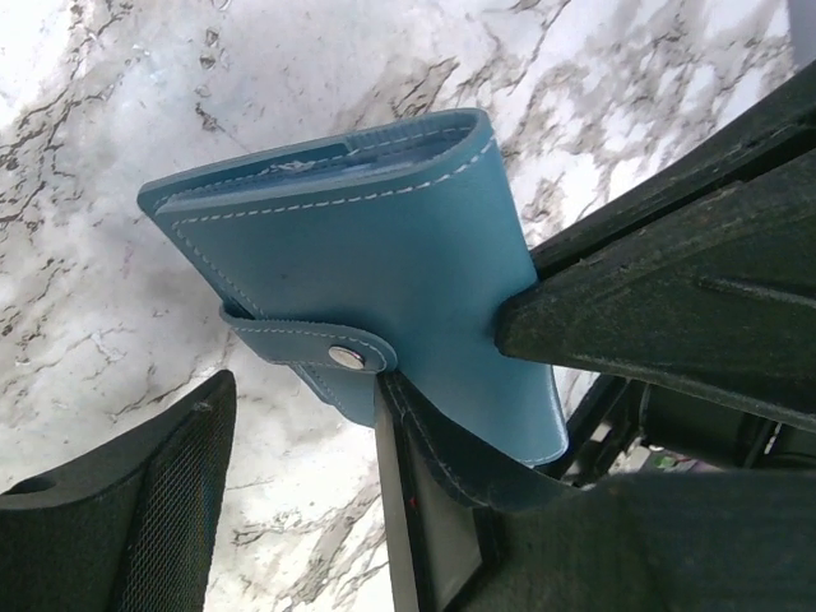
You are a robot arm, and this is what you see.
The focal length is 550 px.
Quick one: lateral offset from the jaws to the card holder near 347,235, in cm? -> right: 1.0 centimetres
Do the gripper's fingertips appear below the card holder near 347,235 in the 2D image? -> yes
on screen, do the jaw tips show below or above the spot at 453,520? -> above
